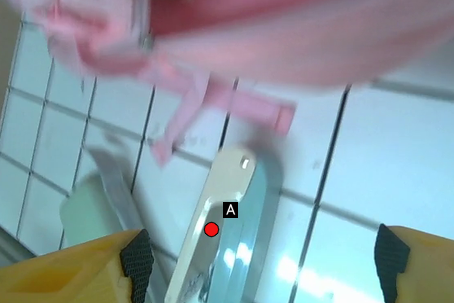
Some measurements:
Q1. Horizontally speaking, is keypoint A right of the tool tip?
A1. no

